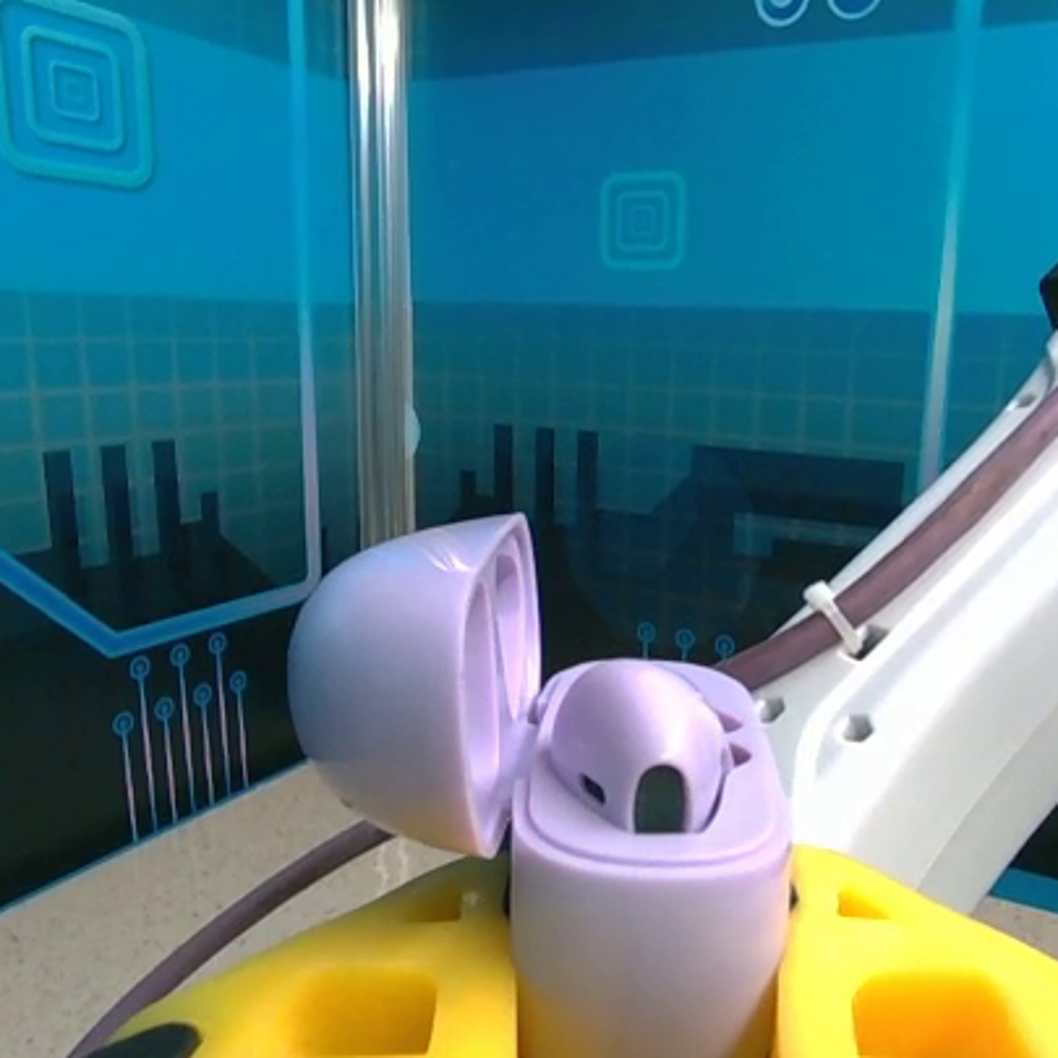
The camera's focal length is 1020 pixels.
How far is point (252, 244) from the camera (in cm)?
82.1
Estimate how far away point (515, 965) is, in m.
0.069
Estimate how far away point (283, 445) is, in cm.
87.8
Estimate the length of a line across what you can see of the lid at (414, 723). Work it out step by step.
Actual span ≈ 2.2 cm
Opposite edges: (414, 534), (414, 839)
Span in the image = 839 - 534 = 305 px
